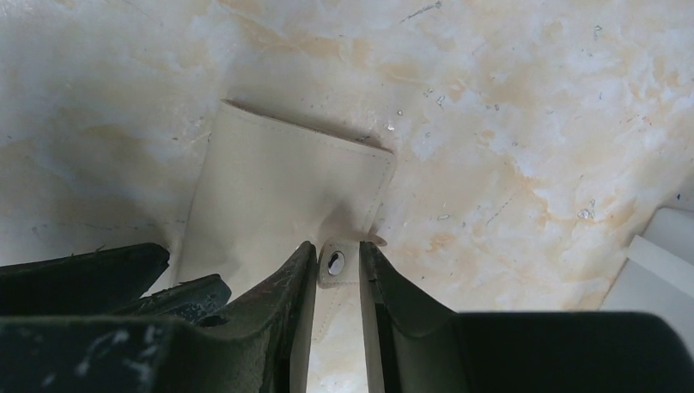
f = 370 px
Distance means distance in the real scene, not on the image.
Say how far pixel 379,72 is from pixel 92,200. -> 13 centimeters.
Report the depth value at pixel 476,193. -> 19 centimeters.
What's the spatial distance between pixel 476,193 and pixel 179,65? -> 15 centimeters.
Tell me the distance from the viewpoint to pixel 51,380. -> 3 centimeters.
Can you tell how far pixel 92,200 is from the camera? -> 15 centimeters.
